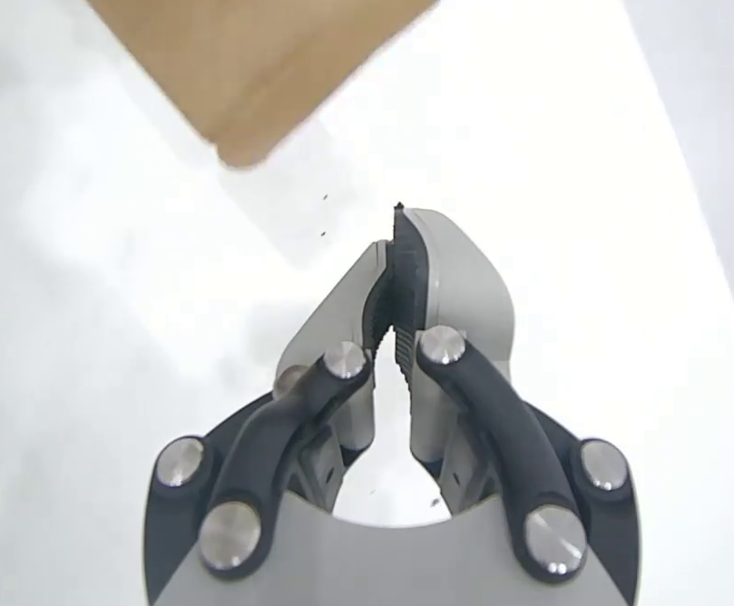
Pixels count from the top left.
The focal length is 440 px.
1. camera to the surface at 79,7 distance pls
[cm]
28.5
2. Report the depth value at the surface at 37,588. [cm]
30.6
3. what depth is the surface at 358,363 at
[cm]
8.4
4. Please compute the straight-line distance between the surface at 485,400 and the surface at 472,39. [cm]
30.4
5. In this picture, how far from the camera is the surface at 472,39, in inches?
11.4
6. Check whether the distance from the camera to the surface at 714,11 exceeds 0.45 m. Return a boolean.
true
